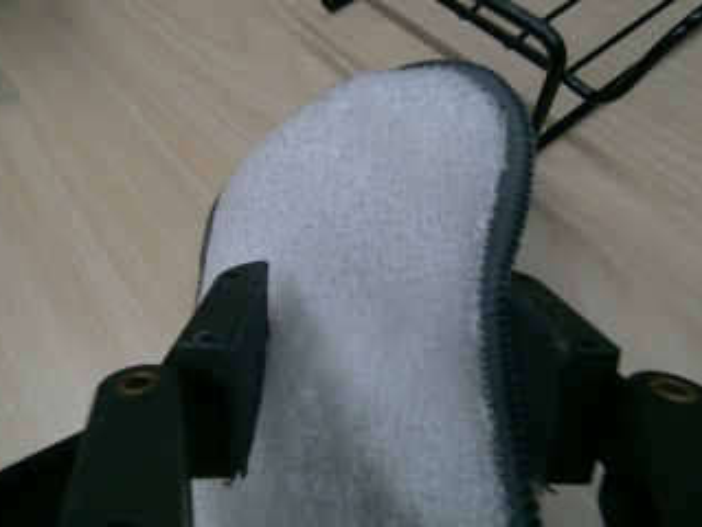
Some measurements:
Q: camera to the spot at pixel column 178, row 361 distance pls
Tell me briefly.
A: 6.7 cm or so.
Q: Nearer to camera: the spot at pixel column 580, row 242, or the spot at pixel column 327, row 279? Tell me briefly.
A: The spot at pixel column 327, row 279, by the look of it.
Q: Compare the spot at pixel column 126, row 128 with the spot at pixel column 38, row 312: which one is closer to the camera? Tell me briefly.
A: It's the spot at pixel column 38, row 312.
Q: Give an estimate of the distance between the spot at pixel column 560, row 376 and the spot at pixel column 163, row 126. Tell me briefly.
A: It comes to 16.3 cm.
